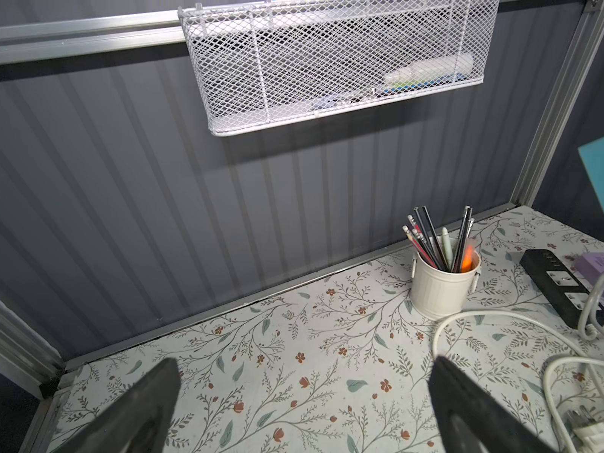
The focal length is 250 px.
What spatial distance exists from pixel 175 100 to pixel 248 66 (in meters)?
0.163

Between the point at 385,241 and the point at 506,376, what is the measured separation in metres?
0.337

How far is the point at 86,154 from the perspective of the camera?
364 millimetres

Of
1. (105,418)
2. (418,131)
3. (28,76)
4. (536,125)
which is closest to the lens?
(105,418)

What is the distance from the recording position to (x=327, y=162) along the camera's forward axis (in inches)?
19.26

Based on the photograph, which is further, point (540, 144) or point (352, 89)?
point (540, 144)

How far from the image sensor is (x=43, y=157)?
1.149ft

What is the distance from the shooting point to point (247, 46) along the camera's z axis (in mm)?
258

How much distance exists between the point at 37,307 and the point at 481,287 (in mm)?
828

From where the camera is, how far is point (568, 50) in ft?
1.777

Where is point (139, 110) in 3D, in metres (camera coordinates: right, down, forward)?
(-0.229, -0.153, 0.358)

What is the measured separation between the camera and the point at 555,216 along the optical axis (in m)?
0.671

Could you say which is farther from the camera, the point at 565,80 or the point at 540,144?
the point at 540,144

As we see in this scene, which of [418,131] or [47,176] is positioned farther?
[418,131]

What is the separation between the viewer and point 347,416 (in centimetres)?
36.5

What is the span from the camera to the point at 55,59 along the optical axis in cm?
30.7

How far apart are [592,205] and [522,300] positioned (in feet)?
1.137

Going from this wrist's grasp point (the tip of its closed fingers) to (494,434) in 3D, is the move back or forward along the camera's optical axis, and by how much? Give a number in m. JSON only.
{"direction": "back", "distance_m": 0.031}

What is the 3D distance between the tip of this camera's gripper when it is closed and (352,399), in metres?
0.353

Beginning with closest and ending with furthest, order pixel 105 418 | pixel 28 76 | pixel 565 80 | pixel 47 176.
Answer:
1. pixel 105 418
2. pixel 28 76
3. pixel 47 176
4. pixel 565 80

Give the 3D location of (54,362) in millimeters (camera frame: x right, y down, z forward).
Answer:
(-481, 246, 493)

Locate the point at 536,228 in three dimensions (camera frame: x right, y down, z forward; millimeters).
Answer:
(573, 4, 618)

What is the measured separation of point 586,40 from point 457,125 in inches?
11.67

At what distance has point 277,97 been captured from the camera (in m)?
0.286

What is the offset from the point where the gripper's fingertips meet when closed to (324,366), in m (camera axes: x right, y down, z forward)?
(0.037, 0.168, 0.327)

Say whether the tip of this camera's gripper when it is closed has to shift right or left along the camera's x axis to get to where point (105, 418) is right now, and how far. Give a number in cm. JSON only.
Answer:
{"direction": "left", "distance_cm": 5.2}

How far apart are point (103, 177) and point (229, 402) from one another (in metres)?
0.377
